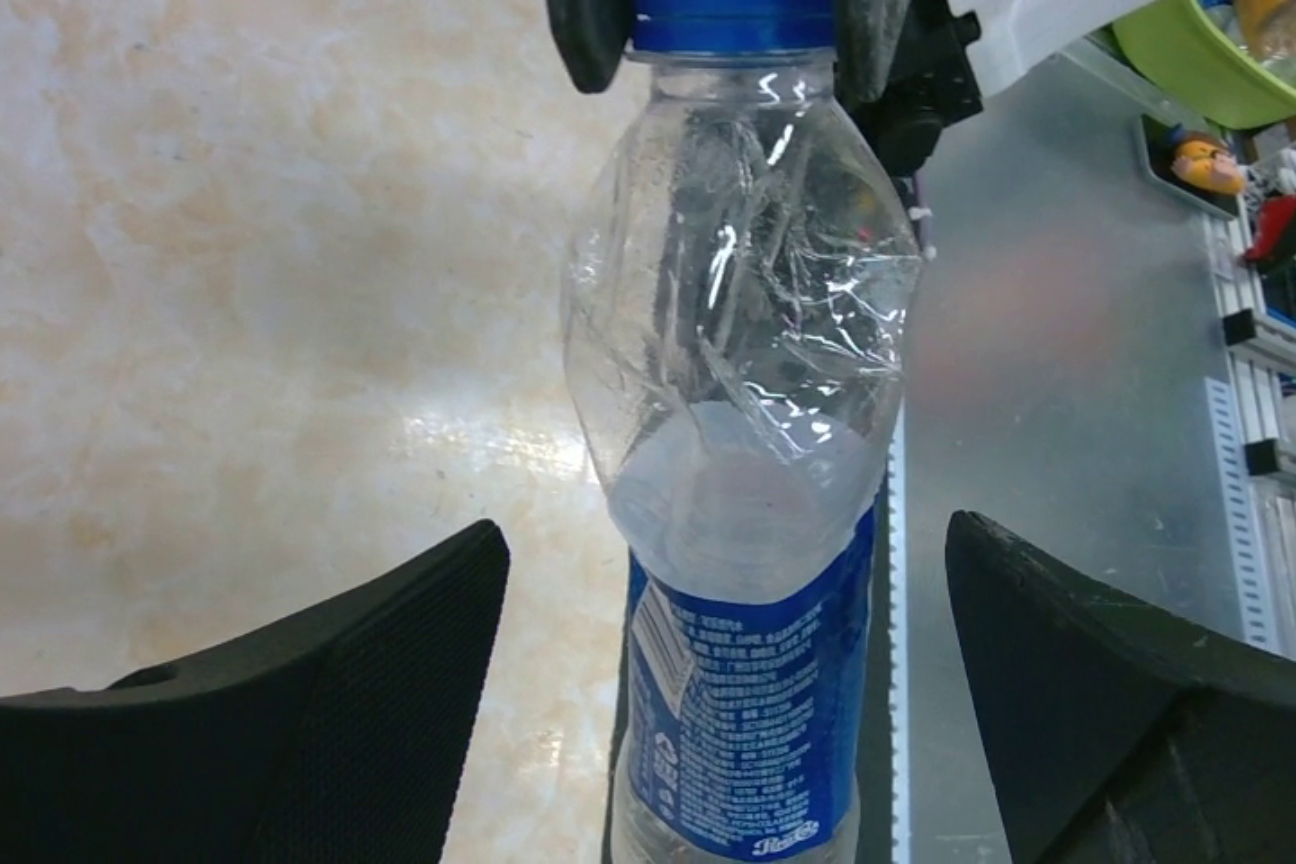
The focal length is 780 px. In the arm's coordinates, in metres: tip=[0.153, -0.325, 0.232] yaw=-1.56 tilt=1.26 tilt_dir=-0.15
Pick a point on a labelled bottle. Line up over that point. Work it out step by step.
Labelled bottle: pixel (744, 540)
Going straight down, the gripper lands at: (727, 533)
Gap right in the picture ≈ -0.016 m (measured in the arm's xy plane; from this camera angle, the point appears right of the landing spot)
Gap up in the picture ≈ -0.010 m
Picture right, in the arm's axes = (cos(yaw), sin(yaw)) = (cos(-1.56), sin(-1.56)) = (0.011, -1.000)
Picture up, in the arm's axes = (-sin(yaw), cos(yaw)) = (1.000, 0.011)
Move = gap right × picture right + gap up × picture up = -0.016 × (0.011, -1.000) + (-0.010) × (1.000, 0.011) = (-0.010, 0.016) m
New position = tip + move = (0.153, -0.325) + (-0.010, 0.016) = (0.143, -0.309) m
Distance to move = √((-0.010)² + 0.016²) = 0.019 m
Lined up before the move (within 0.02 m)? 0.019 < 0.02, so yes
